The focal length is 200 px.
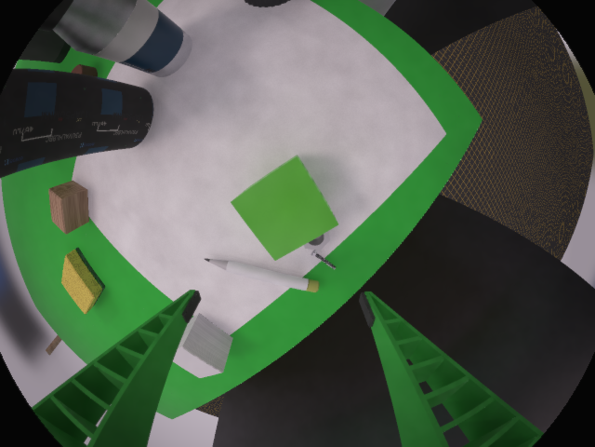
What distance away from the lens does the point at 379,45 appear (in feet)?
0.32

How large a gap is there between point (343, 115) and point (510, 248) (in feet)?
1.22

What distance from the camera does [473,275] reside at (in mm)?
264

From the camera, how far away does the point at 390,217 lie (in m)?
0.15

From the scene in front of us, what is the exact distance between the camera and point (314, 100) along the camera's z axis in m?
0.12

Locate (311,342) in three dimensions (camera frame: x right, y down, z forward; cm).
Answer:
(4.9, 40.1, 60.0)

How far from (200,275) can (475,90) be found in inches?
58.02

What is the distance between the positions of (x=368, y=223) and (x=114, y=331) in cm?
45.2

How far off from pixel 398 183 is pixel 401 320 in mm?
102

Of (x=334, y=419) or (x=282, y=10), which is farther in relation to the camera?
(x=334, y=419)

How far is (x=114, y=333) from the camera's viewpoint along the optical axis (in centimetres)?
23.1

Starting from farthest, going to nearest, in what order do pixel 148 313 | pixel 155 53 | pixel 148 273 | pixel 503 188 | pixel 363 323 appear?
1. pixel 503 188
2. pixel 363 323
3. pixel 148 313
4. pixel 148 273
5. pixel 155 53

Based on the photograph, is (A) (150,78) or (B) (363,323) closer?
(A) (150,78)

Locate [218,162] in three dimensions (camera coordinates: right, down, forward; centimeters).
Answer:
(-5.6, -4.3, 13.1)

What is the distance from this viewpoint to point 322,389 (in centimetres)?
41.0

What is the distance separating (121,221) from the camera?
148 millimetres

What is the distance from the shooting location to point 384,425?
213 mm
